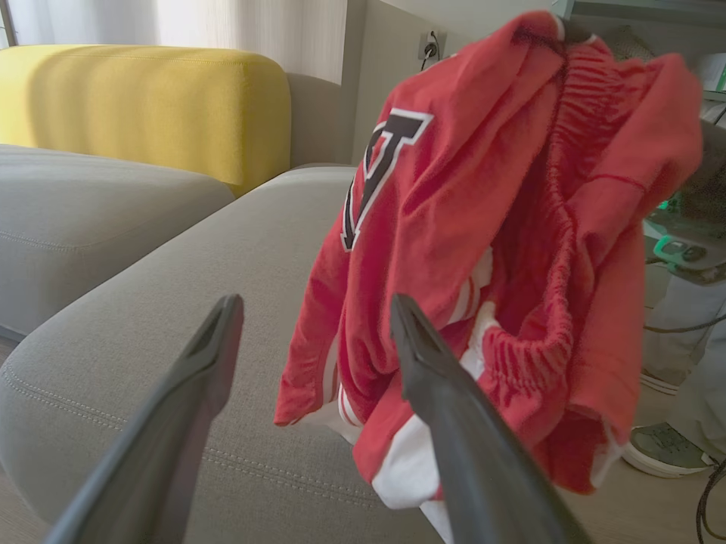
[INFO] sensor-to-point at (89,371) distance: 36.8 centimeters
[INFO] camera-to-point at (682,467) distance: 76.1 centimeters
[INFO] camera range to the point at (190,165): 107.0 centimeters
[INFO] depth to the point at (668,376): 96.0 centimeters
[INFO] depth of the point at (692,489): 75.6 centimeters
